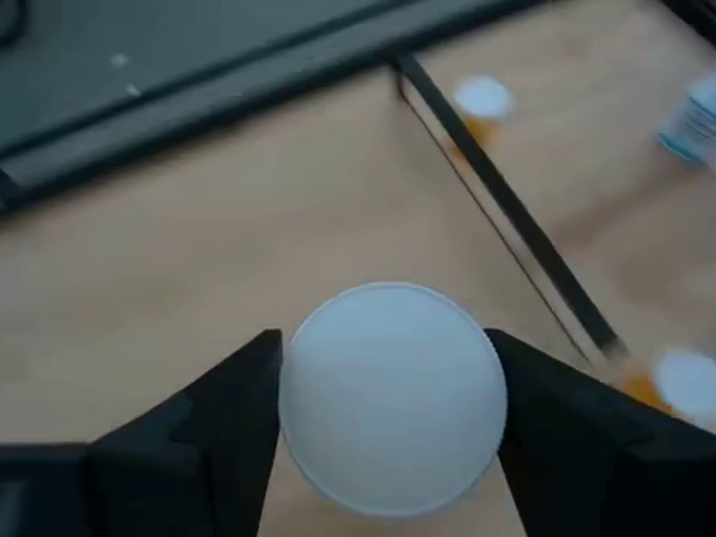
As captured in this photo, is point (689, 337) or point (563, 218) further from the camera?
point (563, 218)

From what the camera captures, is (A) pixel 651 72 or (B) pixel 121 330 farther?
(A) pixel 651 72

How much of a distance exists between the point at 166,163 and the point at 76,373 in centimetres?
29.1

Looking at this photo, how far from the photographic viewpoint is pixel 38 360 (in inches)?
9.76

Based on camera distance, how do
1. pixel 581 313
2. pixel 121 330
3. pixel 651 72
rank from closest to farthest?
pixel 581 313, pixel 121 330, pixel 651 72

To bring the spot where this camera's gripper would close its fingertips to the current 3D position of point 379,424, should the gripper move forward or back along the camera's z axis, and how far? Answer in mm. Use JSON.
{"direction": "back", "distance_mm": 20}

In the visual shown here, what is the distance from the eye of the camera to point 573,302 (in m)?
0.225

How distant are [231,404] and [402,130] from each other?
26.6 cm

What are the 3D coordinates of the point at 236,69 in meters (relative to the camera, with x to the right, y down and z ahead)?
(-0.424, -0.694, 1.667)

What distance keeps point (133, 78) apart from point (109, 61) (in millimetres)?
136

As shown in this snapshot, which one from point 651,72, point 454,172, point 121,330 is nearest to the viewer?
point 121,330

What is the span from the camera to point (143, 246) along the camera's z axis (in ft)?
0.904

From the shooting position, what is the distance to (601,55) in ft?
1.755

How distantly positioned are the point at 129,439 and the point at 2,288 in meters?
0.270

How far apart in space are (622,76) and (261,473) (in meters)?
0.582

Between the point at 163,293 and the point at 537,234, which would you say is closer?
the point at 537,234

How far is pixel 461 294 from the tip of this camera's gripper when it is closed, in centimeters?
15.9

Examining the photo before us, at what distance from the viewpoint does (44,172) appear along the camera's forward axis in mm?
463

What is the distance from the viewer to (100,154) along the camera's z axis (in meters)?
0.469

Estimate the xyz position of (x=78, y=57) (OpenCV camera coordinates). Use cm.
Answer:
(-102.1, -77.0, 171.5)

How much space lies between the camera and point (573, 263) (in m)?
0.432

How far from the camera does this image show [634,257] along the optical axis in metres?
0.433

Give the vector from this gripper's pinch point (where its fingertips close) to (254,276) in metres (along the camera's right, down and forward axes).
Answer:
(-0.064, -0.015, 0.157)

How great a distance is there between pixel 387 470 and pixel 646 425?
0.043m

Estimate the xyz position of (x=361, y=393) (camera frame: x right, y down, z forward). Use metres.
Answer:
(0.001, 0.024, 0.092)

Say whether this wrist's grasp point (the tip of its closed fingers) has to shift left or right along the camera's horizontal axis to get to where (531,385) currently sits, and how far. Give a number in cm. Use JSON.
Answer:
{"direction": "right", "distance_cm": 2.3}

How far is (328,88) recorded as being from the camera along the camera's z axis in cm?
52.0
